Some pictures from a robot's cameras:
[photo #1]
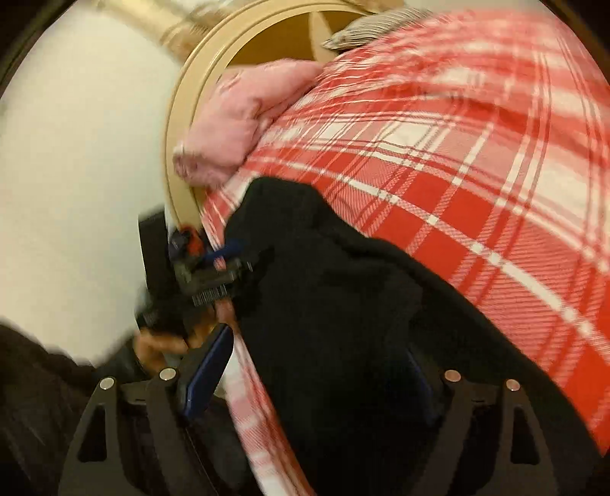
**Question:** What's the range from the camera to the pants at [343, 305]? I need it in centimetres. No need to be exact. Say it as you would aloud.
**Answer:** Fifteen centimetres

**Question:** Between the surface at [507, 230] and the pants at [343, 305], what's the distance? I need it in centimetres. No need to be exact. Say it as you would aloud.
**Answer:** Twelve centimetres

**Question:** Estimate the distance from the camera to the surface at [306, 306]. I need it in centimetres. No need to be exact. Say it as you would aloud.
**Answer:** Seventeen centimetres

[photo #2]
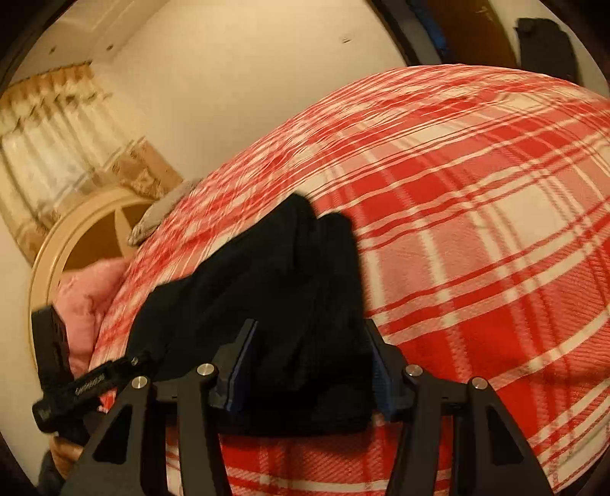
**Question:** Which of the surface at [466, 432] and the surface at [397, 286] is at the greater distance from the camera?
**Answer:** The surface at [397, 286]

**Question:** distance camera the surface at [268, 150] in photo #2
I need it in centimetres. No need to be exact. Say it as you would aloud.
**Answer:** Seventy centimetres

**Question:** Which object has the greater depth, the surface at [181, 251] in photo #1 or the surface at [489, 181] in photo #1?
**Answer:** The surface at [181, 251] in photo #1

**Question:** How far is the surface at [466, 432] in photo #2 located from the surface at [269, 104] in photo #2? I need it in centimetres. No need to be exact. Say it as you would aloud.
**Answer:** Two hundred twenty-one centimetres

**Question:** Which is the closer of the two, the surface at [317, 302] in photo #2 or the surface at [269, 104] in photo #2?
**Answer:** The surface at [317, 302] in photo #2

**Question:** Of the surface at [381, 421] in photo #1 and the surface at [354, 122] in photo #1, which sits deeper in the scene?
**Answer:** The surface at [354, 122] in photo #1

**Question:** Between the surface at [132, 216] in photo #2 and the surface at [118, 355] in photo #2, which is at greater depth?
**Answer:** The surface at [132, 216] in photo #2

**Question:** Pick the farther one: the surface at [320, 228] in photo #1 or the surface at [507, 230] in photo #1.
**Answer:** The surface at [320, 228] in photo #1

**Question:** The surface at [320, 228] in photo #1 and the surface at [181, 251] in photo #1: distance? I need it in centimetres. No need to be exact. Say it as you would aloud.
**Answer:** Eighty-one centimetres

